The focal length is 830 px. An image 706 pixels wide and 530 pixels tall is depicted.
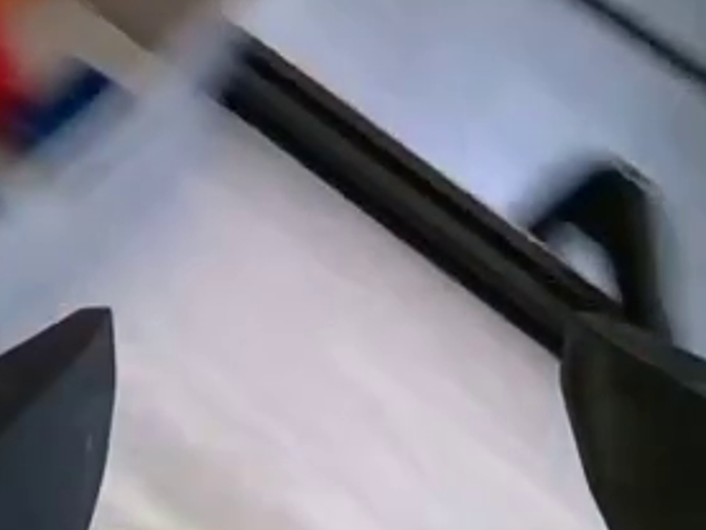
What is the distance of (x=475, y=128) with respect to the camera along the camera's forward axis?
0.321m

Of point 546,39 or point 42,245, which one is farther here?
point 546,39

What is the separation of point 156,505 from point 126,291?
2.54 inches

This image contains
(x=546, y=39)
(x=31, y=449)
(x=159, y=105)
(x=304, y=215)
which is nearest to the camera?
(x=31, y=449)

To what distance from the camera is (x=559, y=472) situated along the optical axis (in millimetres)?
273

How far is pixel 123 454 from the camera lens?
0.233 meters

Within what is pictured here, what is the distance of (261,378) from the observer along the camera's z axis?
25.5cm

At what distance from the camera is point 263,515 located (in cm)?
23.9

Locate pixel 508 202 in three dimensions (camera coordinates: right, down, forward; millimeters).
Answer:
(55, -23, 306)

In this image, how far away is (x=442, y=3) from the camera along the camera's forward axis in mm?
347

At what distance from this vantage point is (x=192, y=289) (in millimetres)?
259

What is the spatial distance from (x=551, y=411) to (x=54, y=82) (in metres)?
0.190

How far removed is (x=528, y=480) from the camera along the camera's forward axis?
0.883ft

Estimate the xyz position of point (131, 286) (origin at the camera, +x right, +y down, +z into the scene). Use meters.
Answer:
(-0.070, 0.007, 0.253)

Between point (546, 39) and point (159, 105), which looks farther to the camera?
point (546, 39)

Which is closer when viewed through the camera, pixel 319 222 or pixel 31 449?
pixel 31 449

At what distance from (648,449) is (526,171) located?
0.758 ft

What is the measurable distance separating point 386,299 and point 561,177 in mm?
82

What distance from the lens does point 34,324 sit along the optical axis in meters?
0.239

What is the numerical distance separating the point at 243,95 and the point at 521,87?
0.396 feet

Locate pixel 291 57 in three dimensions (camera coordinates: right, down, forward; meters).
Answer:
(-0.024, -0.079, 0.309)

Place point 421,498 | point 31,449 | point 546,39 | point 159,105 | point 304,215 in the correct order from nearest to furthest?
1. point 31,449
2. point 159,105
3. point 421,498
4. point 304,215
5. point 546,39

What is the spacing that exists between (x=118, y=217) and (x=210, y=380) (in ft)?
0.197
